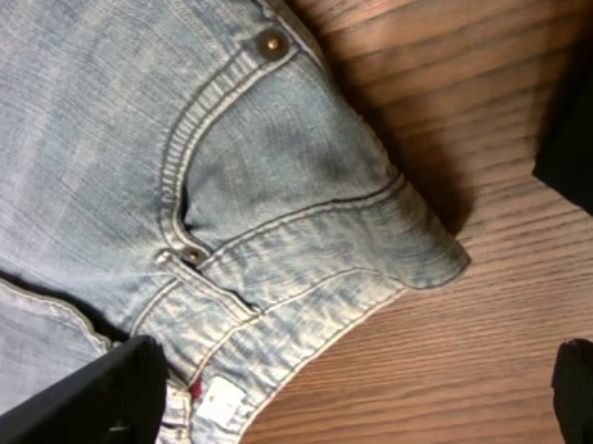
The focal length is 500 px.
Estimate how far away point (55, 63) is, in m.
0.179
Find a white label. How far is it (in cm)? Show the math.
Pixel: (221, 394)
Edge pixels: (202, 392), (236, 409)
Apparent size = √((236 - 202)² + (409 - 392)²) = 38 px
Real size ≈ 2.0 cm
Distance = focal length · real size / apparent size = 500 · 2.0 / 38 = 26.3 cm
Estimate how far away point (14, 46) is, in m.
0.179
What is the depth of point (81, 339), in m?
0.251
